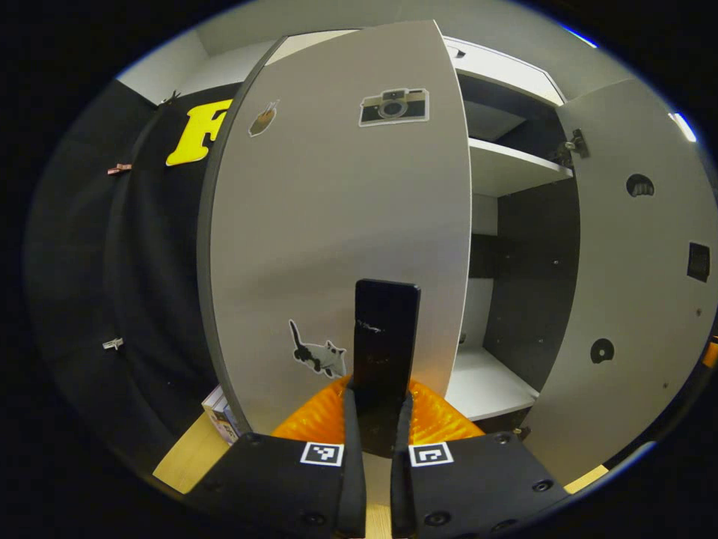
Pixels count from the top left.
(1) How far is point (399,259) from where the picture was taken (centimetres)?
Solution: 14.6cm
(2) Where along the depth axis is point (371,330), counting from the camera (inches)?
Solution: 4.2in
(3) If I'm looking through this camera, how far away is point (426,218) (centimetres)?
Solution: 13.9cm
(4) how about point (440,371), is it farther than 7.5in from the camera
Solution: No
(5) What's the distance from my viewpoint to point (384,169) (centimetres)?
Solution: 14.4cm
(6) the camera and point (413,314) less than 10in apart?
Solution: Yes
